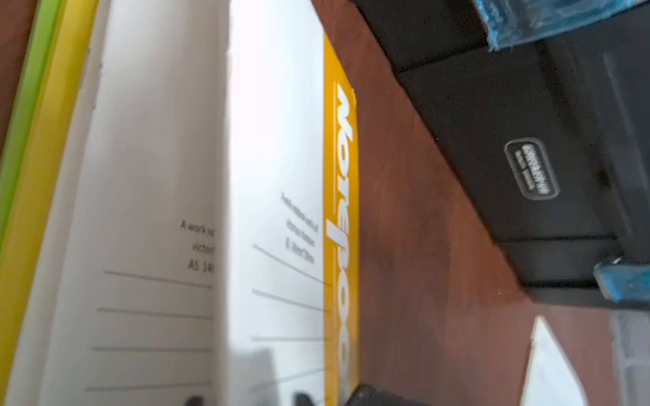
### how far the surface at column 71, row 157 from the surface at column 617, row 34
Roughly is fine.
Straight line: 26 centimetres.

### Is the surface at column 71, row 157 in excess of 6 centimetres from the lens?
Yes.

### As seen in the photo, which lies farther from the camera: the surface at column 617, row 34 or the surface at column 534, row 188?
The surface at column 534, row 188.

